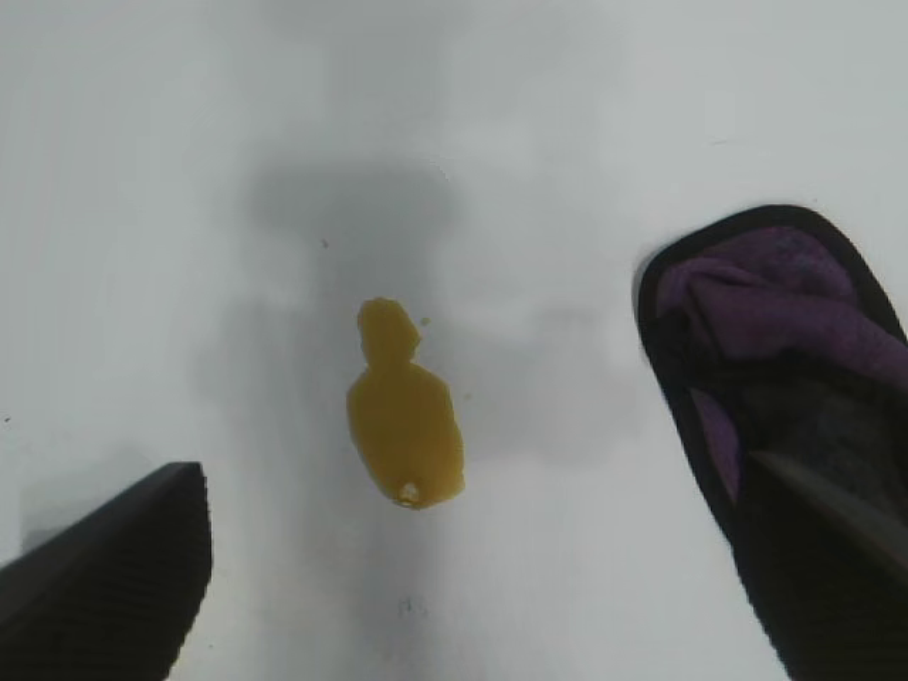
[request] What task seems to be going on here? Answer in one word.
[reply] Cleaning
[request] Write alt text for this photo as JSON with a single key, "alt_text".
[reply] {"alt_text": "A brownish-yellow spill on a white surface, with a purple cloth with black edging to the right and dark gripper fingers at the lower corners."}
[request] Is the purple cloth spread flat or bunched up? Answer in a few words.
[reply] Bunched up
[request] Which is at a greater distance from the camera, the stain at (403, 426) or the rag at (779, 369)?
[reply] the stain
